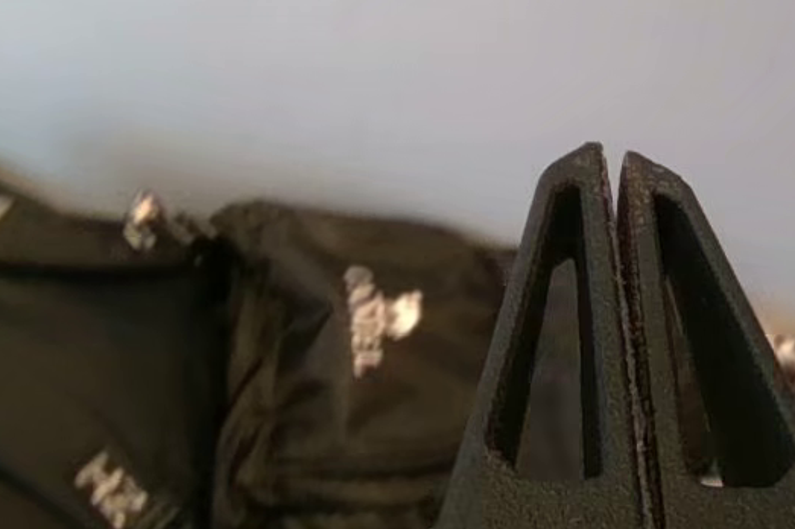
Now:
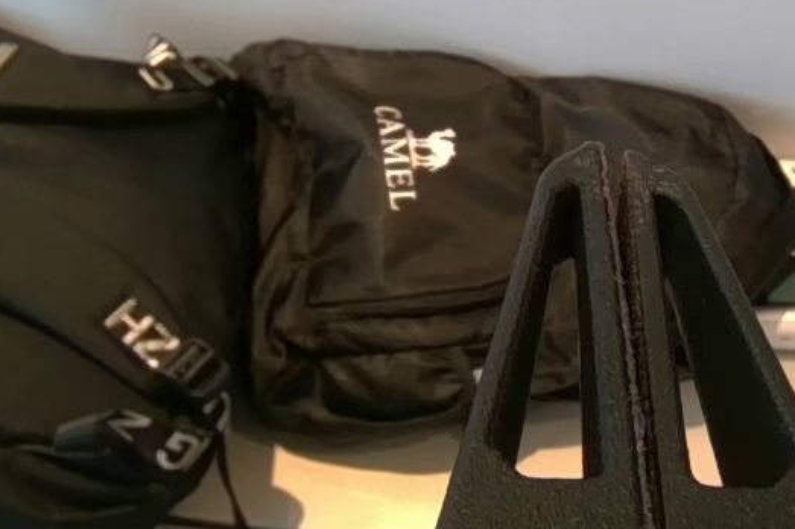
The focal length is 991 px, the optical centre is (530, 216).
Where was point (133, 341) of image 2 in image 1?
[101, 497]
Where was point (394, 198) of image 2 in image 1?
[359, 359]
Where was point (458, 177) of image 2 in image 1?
[422, 340]
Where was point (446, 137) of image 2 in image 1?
[413, 299]
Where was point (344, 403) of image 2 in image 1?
out of view
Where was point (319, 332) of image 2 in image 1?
[279, 487]
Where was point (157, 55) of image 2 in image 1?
[142, 210]
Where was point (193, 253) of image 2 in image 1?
[164, 409]
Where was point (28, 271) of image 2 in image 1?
[6, 427]
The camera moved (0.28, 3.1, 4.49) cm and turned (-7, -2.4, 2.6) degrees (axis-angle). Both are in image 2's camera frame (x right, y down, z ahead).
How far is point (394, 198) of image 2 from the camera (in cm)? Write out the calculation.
In image 1: (359, 359)
Lens distortion: small
With the camera's turn undone = (359, 359) rotated by (7, 2.4, -2.6) degrees = (407, 243)
Disparity in y = 243 - 198 = 45 px
Pixels from centre = 243 - 216 = 27 px
Depth = (focal length * move down - pixels from centre * move ahead) / disparity = (991 * 3.1 - 27 * 4.49) / 45 = (3072.1 - 121.23) / 45 = 2950.87 / 45 = 65.6 cm
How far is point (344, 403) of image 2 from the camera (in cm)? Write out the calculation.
In image 1: out of view, so can't triangulate
Estimated depth ≈ 62.6 cm
